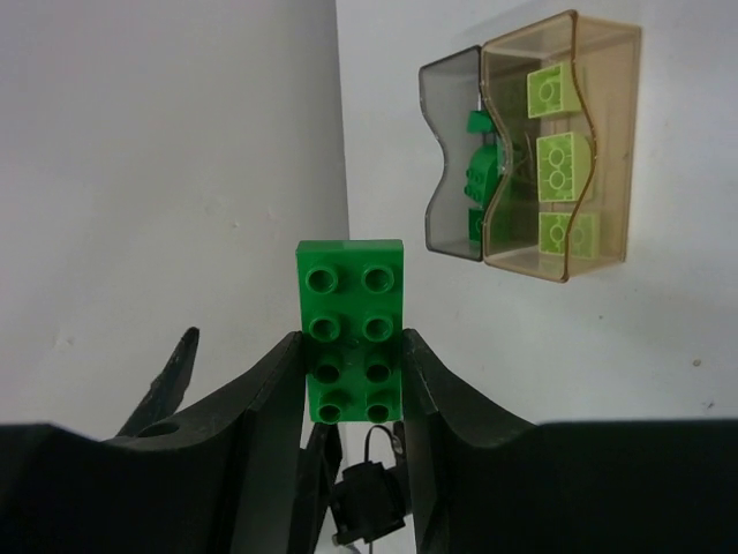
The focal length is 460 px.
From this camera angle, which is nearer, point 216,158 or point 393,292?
point 393,292

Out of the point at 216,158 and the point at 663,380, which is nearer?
the point at 663,380

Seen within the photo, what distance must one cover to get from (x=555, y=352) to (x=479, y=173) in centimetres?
16.8

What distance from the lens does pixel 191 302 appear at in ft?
2.372

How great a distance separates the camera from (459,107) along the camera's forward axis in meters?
0.408

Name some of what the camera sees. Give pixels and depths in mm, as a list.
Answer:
- smoky grey bin [438,104]: 399 mm
- green brick [348,317]: 138 mm
- amber bin [619,173]: 308 mm

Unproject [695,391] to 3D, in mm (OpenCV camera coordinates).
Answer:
(207, 71, 287)

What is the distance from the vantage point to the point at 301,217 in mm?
788

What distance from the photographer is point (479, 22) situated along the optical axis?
40.3 centimetres

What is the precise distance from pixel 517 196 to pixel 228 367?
586 millimetres

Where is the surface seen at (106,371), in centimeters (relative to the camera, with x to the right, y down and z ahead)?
(-39.8, 13.6, 67.9)

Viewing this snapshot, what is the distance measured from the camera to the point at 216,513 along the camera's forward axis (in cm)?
6.3

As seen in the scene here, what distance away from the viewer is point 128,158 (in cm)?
64.7

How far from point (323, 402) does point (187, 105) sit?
65.8 centimetres

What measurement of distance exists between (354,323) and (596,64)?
28.4 centimetres

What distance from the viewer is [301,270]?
0.439 feet

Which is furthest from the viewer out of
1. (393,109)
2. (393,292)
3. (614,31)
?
(393,109)

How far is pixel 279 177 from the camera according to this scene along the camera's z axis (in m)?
0.757
